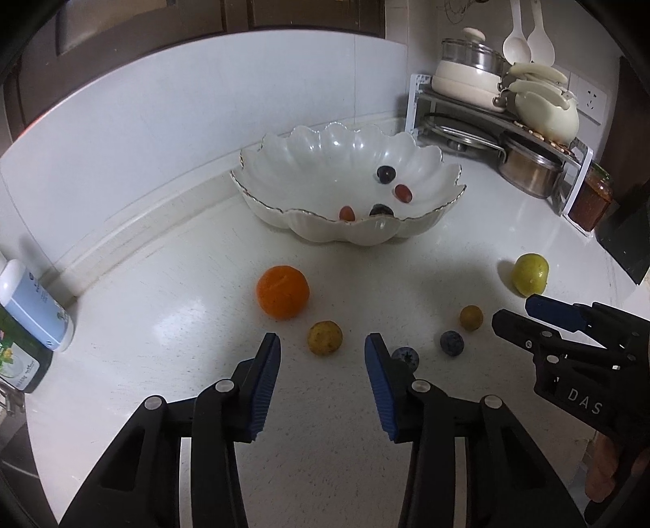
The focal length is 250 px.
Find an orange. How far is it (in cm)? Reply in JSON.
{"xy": [283, 288], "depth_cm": 19.6}
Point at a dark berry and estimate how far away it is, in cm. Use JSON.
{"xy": [452, 343], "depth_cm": 17.6}
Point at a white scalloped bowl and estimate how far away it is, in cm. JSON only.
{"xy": [296, 182], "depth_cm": 34.4}
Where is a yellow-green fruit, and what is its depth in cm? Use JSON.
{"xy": [531, 266], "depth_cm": 19.0}
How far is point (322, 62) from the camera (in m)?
0.303
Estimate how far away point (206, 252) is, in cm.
27.3
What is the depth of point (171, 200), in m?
0.287
